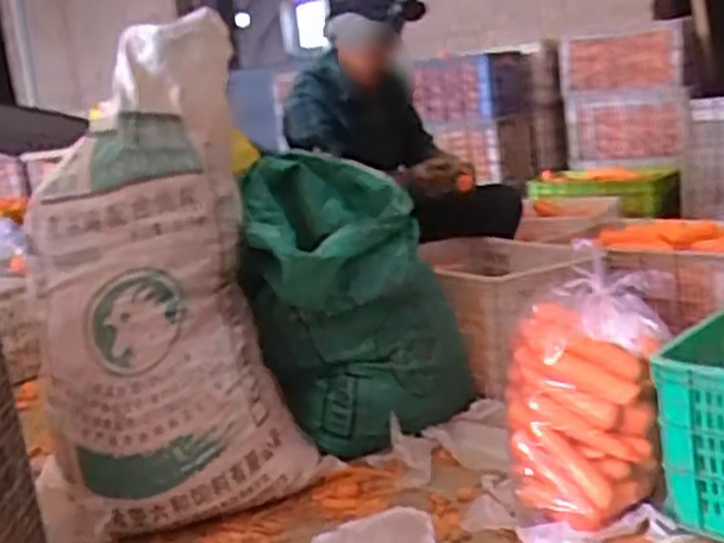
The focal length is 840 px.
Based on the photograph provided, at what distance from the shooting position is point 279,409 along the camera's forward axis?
1.472 m

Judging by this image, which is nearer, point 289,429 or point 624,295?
point 624,295

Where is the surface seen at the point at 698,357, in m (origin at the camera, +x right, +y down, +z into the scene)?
(0.514, 0.132, 1.261)

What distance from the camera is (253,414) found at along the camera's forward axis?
139.0 centimetres

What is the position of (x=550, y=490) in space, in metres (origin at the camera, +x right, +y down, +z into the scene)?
(0.271, 0.313, 1.189)

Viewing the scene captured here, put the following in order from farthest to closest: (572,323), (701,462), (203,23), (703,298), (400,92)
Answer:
(400,92) > (703,298) > (203,23) > (572,323) > (701,462)

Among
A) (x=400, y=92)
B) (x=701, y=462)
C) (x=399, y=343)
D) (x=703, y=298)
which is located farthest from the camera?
(x=400, y=92)

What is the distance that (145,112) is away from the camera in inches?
52.52

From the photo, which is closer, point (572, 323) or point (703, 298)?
point (572, 323)

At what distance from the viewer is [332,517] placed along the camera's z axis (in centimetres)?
135.3

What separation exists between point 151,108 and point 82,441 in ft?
1.767

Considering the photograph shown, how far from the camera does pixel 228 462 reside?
135.0 centimetres

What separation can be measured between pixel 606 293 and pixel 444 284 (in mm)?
531

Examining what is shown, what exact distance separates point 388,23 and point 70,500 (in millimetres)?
1226

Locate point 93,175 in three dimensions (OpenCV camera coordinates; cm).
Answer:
(-41.6, -14.9, 130.8)

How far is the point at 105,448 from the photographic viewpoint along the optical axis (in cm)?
128.9

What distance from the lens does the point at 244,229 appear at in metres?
1.409

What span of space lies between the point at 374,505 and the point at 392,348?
0.294 m

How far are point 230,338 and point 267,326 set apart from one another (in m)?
0.101

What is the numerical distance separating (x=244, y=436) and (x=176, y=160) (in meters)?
0.466

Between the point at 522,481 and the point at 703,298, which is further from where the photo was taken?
the point at 703,298

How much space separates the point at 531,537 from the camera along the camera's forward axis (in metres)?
1.152

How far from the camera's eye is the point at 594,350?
1.181m
